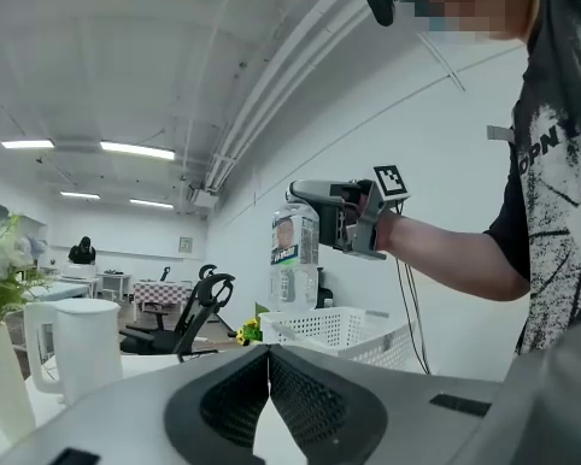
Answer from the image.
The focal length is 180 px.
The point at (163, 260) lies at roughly 5.0 m from the camera.
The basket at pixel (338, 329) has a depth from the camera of 0.6 m.
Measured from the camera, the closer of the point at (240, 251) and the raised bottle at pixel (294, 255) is the raised bottle at pixel (294, 255).
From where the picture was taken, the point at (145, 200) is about 4.2 m away.
